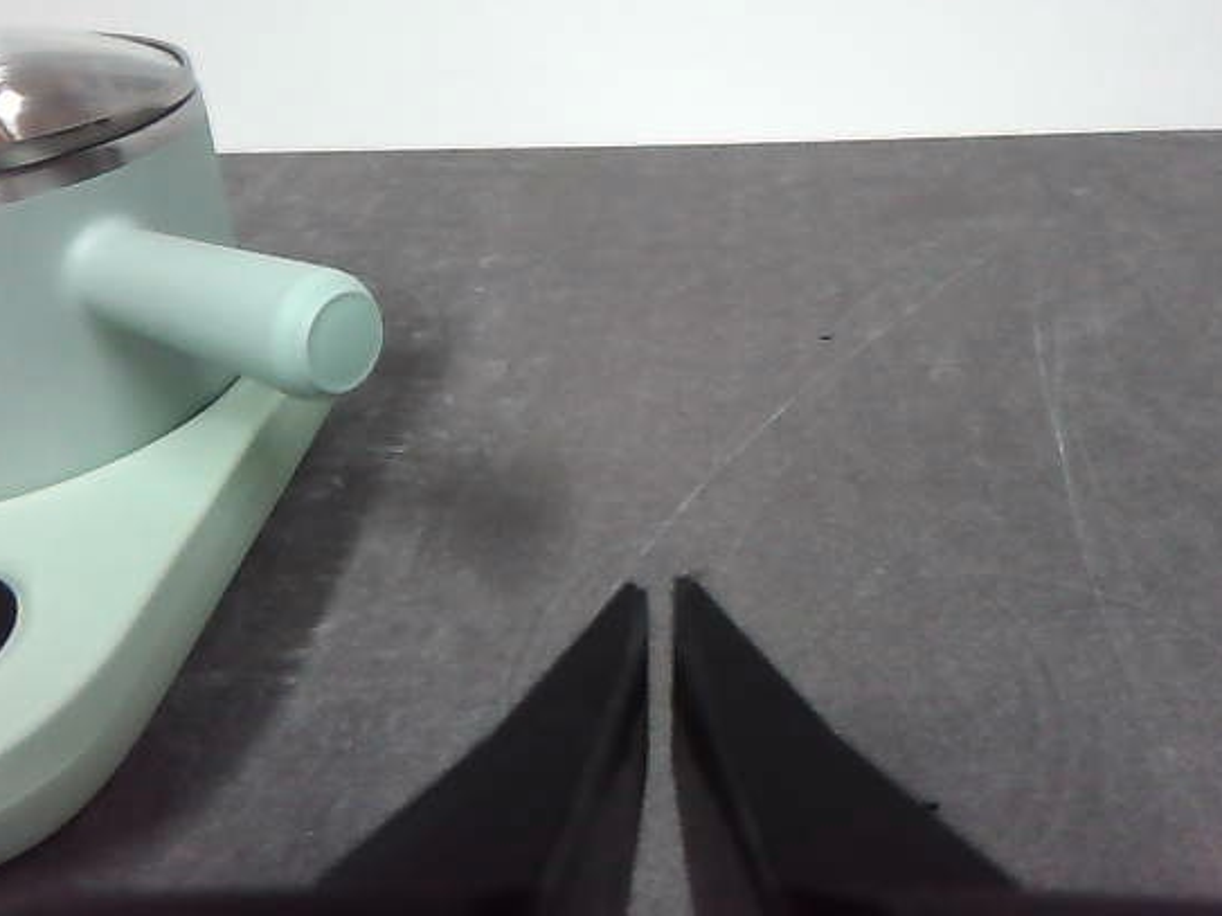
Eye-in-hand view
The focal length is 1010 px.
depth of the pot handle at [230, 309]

Roughly 23.9 centimetres.

